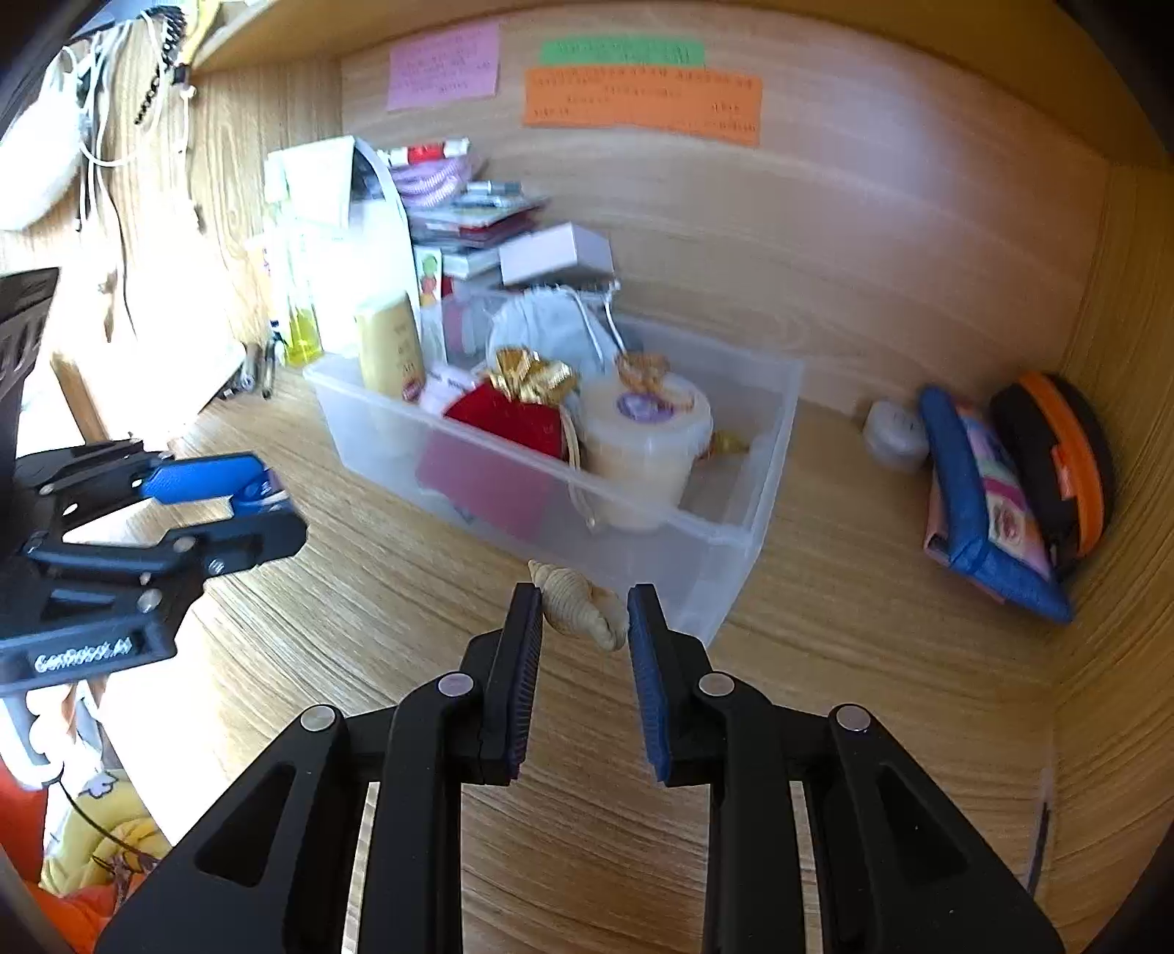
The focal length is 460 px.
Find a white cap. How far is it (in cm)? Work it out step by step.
Location: (621, 419)
Edge pixels: (578, 408), (712, 419)
Apparent size = √((712 − 578)² + (419 − 408)²) = 134 px
Real size ≈ 6.4 cm
Distance = focal length × real size / apparent size = 460 × 6.4 / 134 = 22.0 cm
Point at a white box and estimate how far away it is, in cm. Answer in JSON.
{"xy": [564, 253], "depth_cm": 31.0}
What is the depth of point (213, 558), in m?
0.10
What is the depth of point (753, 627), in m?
0.20
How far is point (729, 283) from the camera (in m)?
0.33
